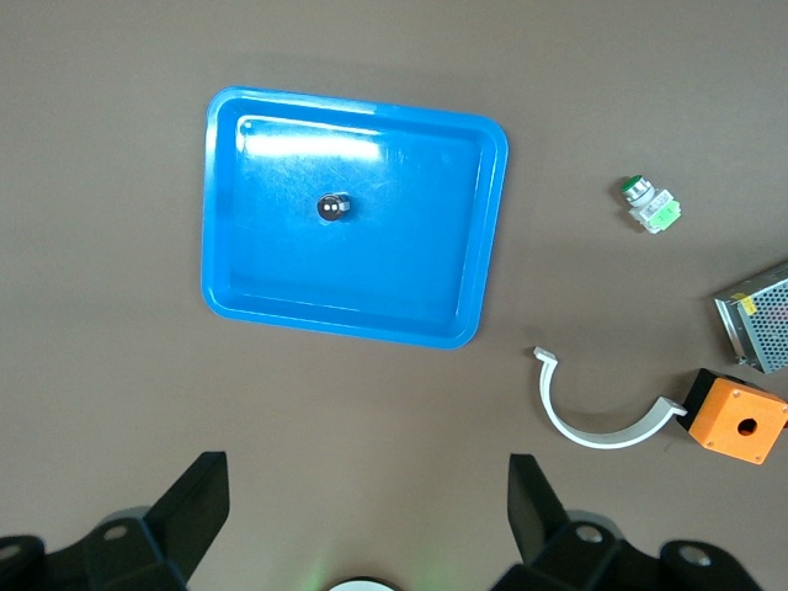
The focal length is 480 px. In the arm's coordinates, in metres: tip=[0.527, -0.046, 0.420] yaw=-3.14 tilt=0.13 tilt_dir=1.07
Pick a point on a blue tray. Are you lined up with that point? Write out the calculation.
Blue tray: at (395, 270)
Going straight down, the gripper lands at: (410, 282)
Gap right in the image ≈ -0.018 m
Gap up in the image ≈ 0.015 m
Image right, in the arm's axes = (cos(yaw), sin(yaw)) = (cos(-3.14), sin(-3.14)) = (-1.000, -0.002)
Image up, in the arm's axes = (-sin(yaw), cos(yaw)) = (0.002, -1.000)
Move = gap right * image right + gap up * image up = -0.018 * (-1.000, -0.002) + 0.015 * (0.002, -1.000) = (0.018, -0.015) m
New position = tip + move = (0.527, -0.046) + (0.018, -0.015) = (0.545, -0.061) m
Length of the move = sqrt(0.018^2 + (-0.015)^2) = 0.023 m
Lined up (within 0.02 m)? 0.023 >= 0.02, so no
